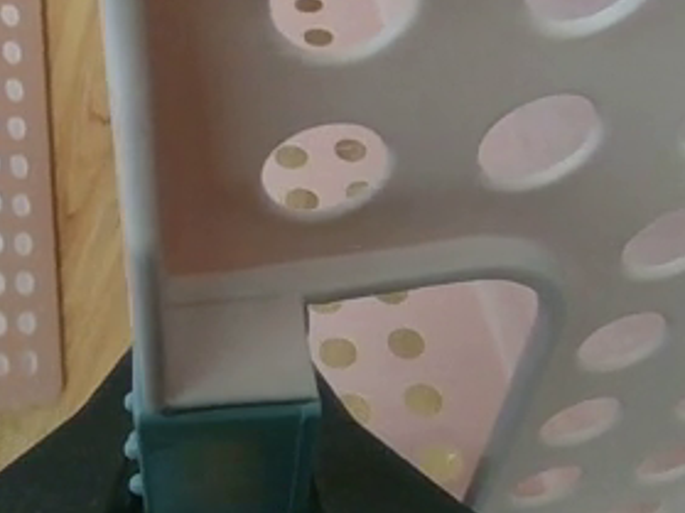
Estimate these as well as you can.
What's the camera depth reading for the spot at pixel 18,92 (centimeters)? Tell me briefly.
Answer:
The spot at pixel 18,92 sits about 39.5cm away.
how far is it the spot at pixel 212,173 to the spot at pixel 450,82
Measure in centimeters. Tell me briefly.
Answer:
Best guess: 2.5cm.
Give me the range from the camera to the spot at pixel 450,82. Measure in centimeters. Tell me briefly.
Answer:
Its depth is about 10.7cm.
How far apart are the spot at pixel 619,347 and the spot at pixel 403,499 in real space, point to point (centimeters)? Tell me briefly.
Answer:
~7.7cm
